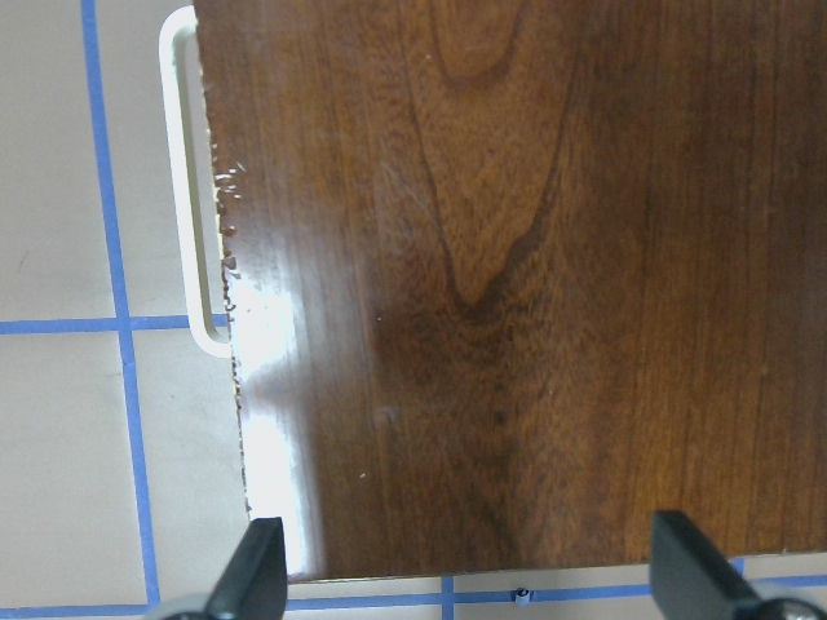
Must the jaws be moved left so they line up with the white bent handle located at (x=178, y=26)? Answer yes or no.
yes
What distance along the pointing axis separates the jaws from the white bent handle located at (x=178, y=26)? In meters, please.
0.138 m
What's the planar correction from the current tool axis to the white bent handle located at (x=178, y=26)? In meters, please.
left: 0.124 m, then up: 0.176 m
